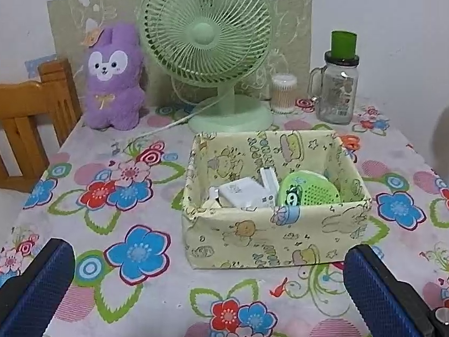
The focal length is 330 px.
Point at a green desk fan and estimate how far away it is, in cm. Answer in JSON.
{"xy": [204, 17], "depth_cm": 45.9}
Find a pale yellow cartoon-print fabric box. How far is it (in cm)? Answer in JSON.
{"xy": [225, 236], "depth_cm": 32.4}
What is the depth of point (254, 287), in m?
0.339
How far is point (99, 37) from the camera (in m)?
0.643
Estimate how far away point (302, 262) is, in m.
0.347
